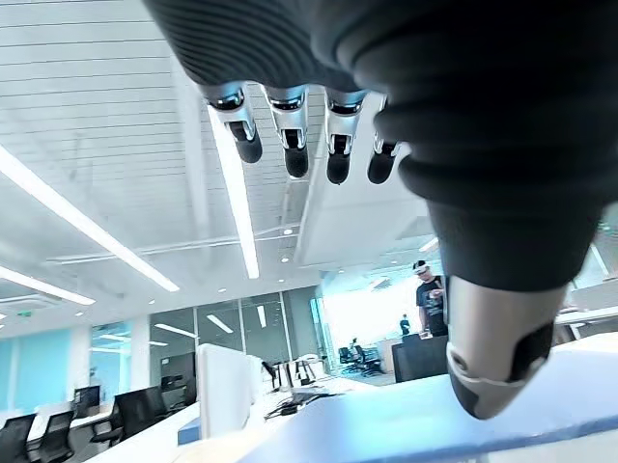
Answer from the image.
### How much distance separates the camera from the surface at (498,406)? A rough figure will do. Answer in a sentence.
The range from the camera to the surface at (498,406) is 9 cm.

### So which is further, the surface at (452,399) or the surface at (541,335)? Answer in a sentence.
Of the surface at (452,399) and the surface at (541,335), the more distant from the viewpoint is the surface at (452,399).

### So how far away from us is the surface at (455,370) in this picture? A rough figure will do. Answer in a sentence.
By my estimate, the surface at (455,370) is 8 cm from the camera.

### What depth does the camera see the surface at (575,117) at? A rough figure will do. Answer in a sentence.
From where the picture was taken, the surface at (575,117) is about 4 cm away.

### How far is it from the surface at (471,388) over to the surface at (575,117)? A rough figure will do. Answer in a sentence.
From the surface at (471,388) to the surface at (575,117) it is 7 cm.

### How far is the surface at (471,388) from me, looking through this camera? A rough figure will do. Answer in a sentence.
Measured from the camera, the surface at (471,388) is 8 cm away.

